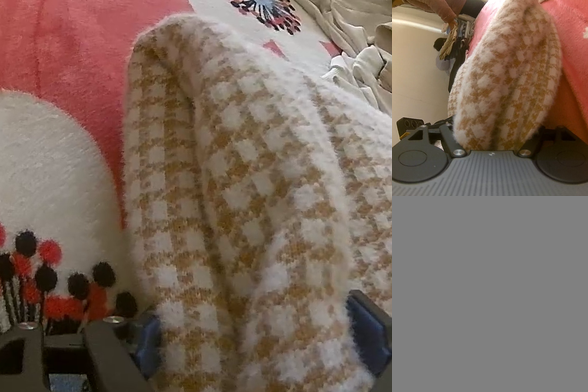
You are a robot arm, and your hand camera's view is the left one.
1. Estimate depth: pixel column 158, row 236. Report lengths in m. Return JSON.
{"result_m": 0.138}
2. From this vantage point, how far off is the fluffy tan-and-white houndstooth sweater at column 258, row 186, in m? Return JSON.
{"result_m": 0.123}
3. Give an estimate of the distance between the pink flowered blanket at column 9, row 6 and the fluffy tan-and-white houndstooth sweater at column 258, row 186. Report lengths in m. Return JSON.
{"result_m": 0.186}
